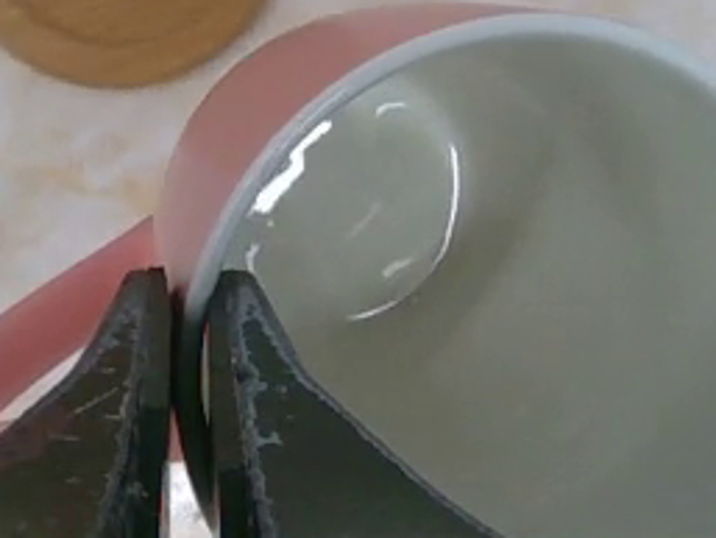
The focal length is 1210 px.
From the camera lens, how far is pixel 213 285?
130 millimetres

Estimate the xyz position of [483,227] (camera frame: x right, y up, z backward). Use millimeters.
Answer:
(20, 7, -199)

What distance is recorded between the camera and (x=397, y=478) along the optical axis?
0.290 feet

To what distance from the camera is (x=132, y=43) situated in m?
0.310

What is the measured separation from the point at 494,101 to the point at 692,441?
5.6cm

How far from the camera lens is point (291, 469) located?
0.089 meters

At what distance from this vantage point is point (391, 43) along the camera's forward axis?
0.133 metres

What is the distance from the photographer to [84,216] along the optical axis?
316 millimetres

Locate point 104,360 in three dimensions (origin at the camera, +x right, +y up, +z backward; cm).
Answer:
(-2.4, -0.8, -11.1)

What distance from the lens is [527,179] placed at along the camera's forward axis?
189mm

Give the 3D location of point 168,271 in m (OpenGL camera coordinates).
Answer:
(-0.022, 0.000, -0.140)

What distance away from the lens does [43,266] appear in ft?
1.032

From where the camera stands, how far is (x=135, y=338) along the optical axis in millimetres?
118
